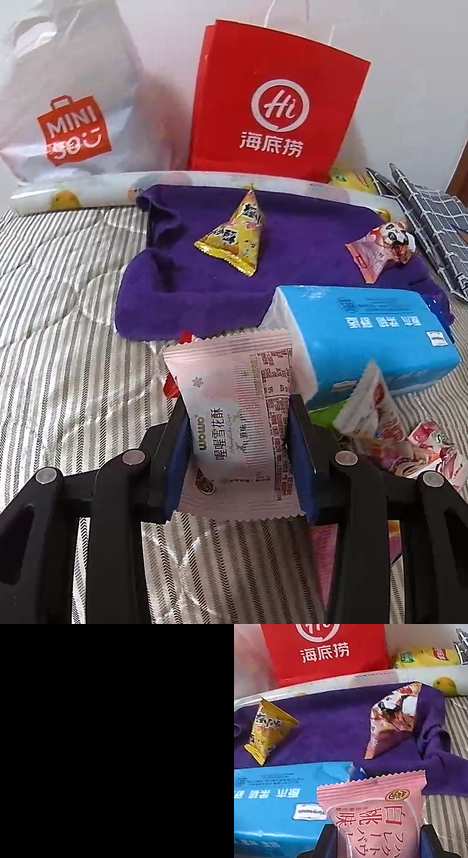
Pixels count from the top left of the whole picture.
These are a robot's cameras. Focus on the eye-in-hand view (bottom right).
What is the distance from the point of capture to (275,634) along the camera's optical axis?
44.1cm

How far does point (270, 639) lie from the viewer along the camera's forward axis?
17.61 inches

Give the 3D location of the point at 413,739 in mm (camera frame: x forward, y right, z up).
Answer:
(303, 77, 2)

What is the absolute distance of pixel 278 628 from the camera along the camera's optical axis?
1.425 ft

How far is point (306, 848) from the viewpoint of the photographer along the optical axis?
0.168 meters

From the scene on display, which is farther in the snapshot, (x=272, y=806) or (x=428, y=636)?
(x=428, y=636)

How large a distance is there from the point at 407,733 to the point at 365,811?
19.9 centimetres

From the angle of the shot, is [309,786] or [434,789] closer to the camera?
[309,786]

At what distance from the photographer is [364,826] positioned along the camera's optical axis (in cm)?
10.8

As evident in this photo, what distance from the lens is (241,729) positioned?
1.341 feet

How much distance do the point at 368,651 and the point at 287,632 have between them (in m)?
0.158

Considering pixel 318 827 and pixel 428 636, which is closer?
pixel 318 827

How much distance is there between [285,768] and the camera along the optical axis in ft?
0.751

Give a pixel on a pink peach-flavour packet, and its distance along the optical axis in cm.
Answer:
[377,834], 10.5 cm

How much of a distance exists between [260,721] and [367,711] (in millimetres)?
166

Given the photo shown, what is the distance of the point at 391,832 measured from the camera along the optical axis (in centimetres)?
10.4

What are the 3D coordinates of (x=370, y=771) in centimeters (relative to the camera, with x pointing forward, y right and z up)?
(23.8, 1.9, -2.9)

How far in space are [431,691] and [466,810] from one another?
0.211 metres
